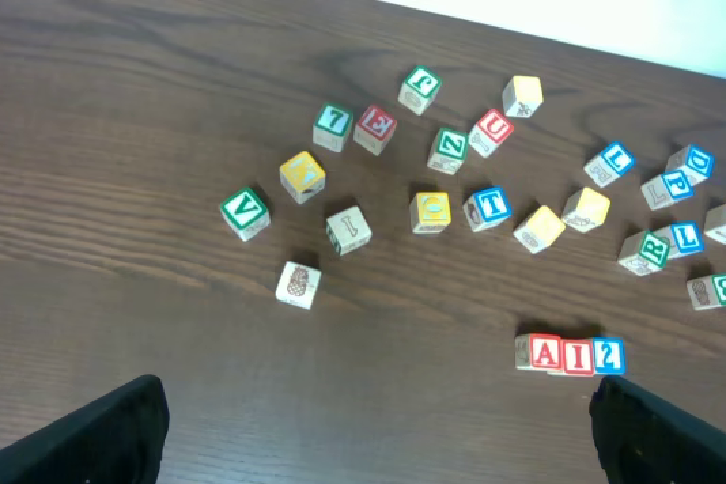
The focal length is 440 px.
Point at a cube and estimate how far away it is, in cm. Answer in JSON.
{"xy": [491, 129], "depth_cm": 43.5}
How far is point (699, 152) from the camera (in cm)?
47.0
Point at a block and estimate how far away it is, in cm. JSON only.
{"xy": [350, 233], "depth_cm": 38.2}
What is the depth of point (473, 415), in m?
0.385
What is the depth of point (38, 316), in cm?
35.3
